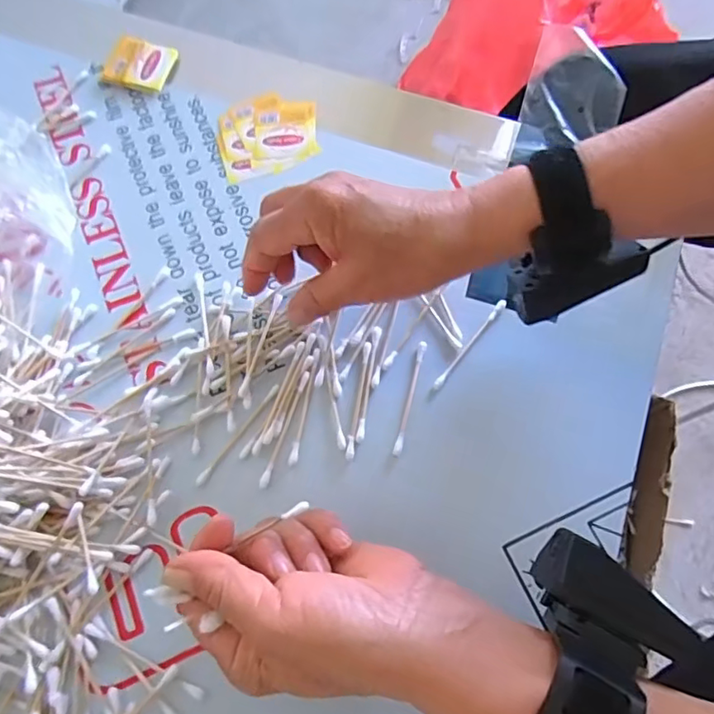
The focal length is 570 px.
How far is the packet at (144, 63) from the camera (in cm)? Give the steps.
Opposite edges: (107, 56), (171, 75)
Physical span ≈ 5.0 cm
Apparent span = √((171 - 107)² + (75 - 56)²) = 67 px
Depth = focal length × physical span / apparent span = 570 × 5.0 / 67 = 42.5 cm
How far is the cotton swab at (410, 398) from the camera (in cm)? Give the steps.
Opposite edges: (423, 341), (395, 457)
Physical span ≈ 7.1 cm
Apparent span = √((423 - 395)² + (457 - 341)²) = 119 px
Depth = focal length × physical span / apparent span = 570 × 7.1 / 119 = 34.0 cm
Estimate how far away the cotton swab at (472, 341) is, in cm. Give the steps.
Opposite edges: (505, 300), (431, 393)
Physical span ≈ 7.3 cm
Apparent span = √((505 - 431)² + (393 - 300)²) = 119 px
Depth = focal length × physical span / apparent span = 570 × 7.3 / 119 = 35.0 cm
